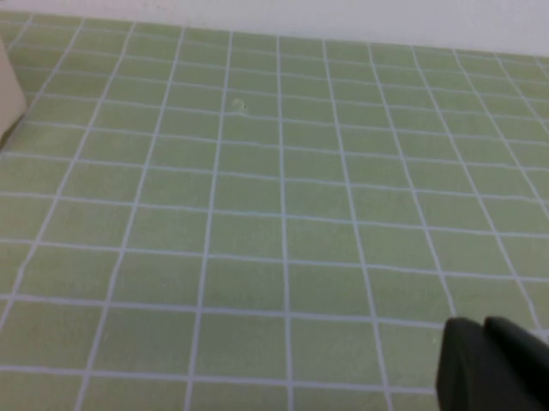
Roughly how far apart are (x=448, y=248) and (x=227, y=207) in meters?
0.095

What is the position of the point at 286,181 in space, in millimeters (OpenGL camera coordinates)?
(9, 14, -236)

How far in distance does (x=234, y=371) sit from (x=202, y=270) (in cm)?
4.2

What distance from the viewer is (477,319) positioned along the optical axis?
0.635ft

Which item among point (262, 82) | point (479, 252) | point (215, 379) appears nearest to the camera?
point (215, 379)

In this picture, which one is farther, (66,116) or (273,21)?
(273,21)

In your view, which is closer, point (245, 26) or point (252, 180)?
point (252, 180)

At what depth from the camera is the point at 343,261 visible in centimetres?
20.5

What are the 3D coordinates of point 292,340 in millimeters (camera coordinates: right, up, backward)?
(9, -44, -175)

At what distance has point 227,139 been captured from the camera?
0.254 metres

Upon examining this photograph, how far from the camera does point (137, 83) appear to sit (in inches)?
11.07

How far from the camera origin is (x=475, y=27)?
14.22 inches

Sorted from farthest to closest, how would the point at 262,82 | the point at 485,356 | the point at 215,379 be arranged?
1. the point at 262,82
2. the point at 215,379
3. the point at 485,356

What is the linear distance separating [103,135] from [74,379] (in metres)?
0.124

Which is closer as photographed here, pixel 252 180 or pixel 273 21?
pixel 252 180

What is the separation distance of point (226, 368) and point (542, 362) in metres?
0.097

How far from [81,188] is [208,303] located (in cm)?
7.7

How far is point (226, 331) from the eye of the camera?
0.569 feet

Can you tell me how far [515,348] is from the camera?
0.098m

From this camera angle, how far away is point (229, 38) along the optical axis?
13.20 inches

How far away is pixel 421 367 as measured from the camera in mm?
175

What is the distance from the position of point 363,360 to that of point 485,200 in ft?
0.382

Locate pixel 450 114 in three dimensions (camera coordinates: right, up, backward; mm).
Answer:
(107, 57, -304)
